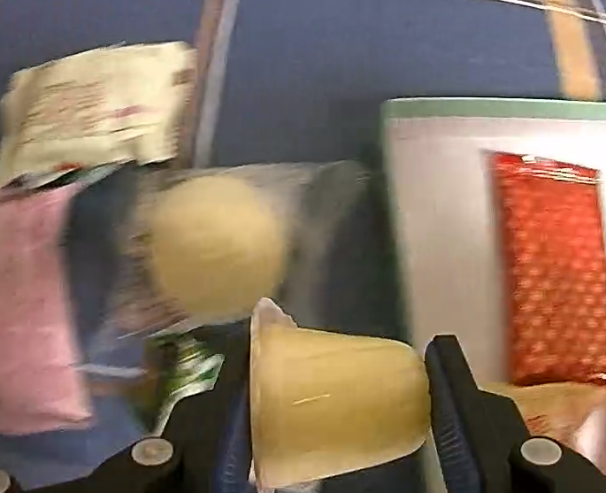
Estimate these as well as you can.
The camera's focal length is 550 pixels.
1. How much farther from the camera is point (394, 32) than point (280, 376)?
17.3 centimetres
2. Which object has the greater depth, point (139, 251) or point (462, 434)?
point (139, 251)
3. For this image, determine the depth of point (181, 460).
8.0 centimetres
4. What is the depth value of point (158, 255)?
20.0 centimetres
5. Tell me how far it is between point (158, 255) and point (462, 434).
14.3 centimetres
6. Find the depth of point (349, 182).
21.7 centimetres
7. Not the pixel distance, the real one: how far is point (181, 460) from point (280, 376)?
3.1 centimetres
